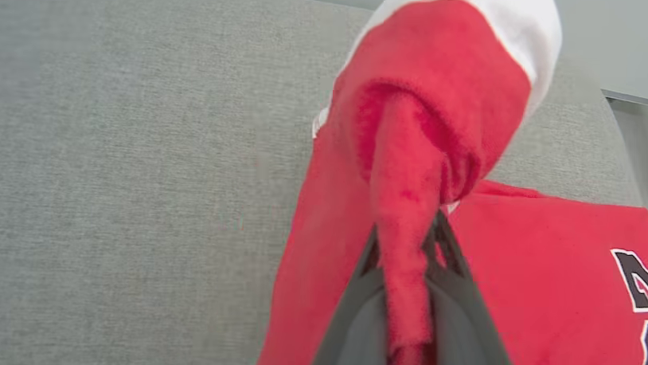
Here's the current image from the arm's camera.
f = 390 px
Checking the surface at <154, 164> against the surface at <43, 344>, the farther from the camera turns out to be the surface at <154, 164>.
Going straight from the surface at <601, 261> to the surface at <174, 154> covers 29 cm.
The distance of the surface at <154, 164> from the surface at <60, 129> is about 6 cm.
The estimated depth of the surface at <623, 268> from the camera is 25 cm.
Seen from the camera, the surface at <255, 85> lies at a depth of 28 cm.
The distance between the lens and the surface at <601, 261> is 24 cm.
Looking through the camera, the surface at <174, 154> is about 25 cm away.
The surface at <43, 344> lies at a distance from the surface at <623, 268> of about 35 cm.
